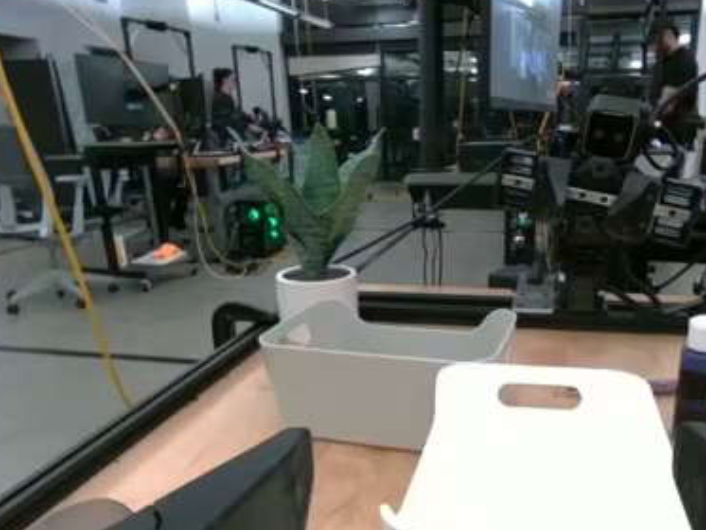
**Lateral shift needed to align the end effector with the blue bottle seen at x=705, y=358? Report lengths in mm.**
Roughly 184 millimetres to the right for the blue bottle seen at x=705, y=358.

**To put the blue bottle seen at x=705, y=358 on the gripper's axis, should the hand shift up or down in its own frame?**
In the gripper's own frame, pointing straight at the blue bottle seen at x=705, y=358 requires the gripper to move down.

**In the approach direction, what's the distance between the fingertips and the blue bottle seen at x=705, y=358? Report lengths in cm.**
Something like 30.9 centimetres.

